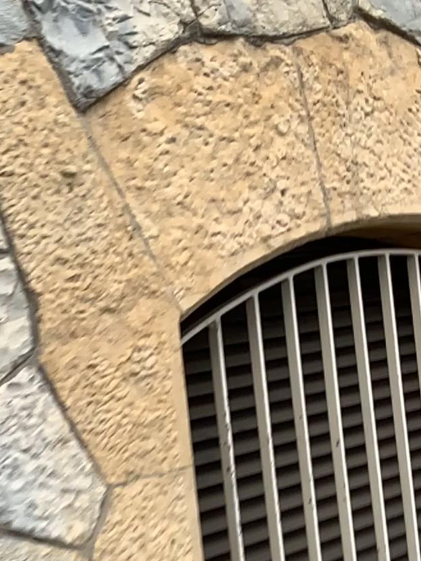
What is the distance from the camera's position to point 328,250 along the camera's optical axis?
2334mm

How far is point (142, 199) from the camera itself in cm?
181

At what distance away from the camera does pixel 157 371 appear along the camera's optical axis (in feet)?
5.91

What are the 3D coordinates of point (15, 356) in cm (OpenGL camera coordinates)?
(-29, -11, -160)

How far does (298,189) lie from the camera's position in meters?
2.09

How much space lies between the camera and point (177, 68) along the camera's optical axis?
190 centimetres

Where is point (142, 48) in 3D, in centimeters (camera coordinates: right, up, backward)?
(-12, 40, -185)

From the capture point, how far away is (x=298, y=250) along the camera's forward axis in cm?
225

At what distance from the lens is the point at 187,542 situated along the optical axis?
71.9 inches

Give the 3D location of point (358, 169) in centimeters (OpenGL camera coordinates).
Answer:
(31, 23, -223)

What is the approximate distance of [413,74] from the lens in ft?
7.91

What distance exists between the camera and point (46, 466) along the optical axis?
163cm
